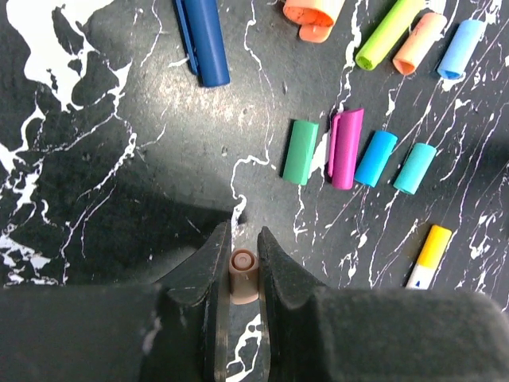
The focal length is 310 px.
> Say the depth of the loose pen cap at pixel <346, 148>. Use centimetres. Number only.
15.9
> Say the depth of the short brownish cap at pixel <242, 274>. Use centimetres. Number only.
12.8
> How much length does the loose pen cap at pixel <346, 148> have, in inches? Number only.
1.6
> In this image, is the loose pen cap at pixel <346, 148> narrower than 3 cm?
yes
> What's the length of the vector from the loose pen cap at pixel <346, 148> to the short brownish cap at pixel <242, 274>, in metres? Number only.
0.083
